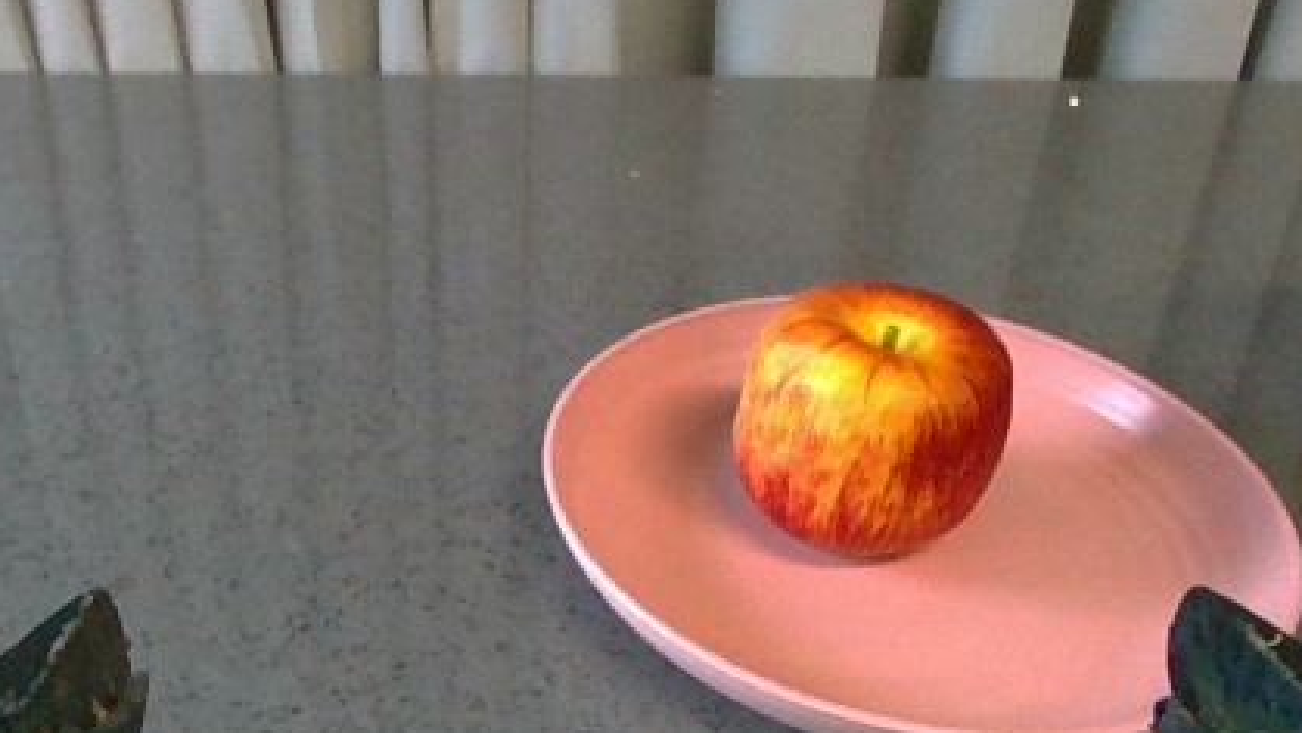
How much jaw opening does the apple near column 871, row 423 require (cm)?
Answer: about 7 cm
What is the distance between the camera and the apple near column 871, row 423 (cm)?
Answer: about 30 cm
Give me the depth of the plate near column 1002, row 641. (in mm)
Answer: about 312 mm
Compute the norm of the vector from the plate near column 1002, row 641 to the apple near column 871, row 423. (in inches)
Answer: about 3 in
